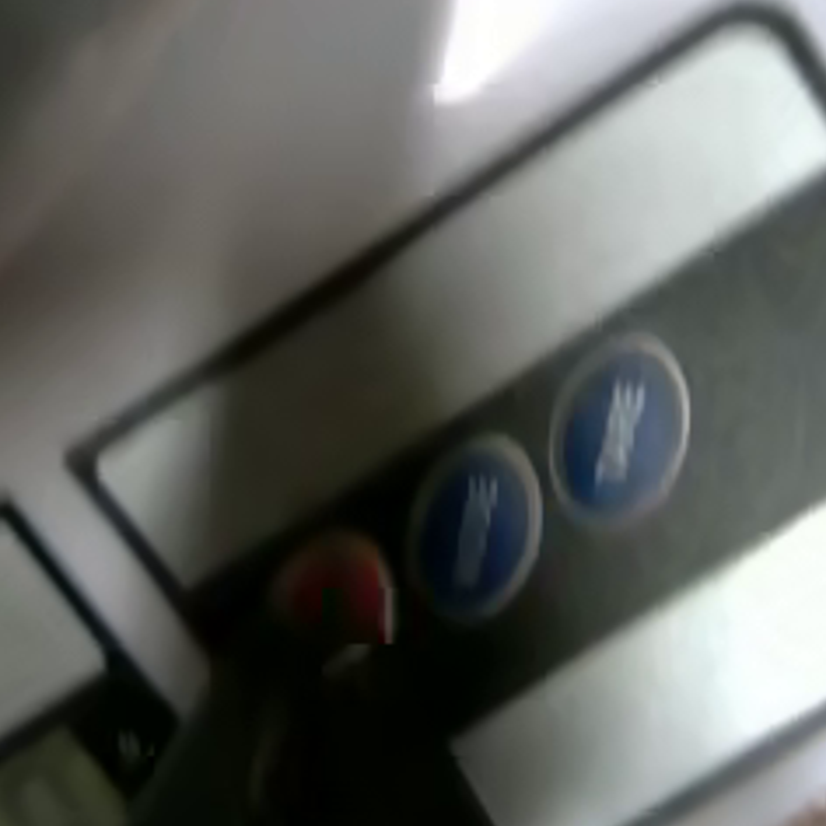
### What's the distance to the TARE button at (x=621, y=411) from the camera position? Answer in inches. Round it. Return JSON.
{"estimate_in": 4}

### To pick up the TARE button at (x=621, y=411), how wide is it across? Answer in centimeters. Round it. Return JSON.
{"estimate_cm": 1}

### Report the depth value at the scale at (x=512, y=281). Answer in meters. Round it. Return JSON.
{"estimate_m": 0.09}

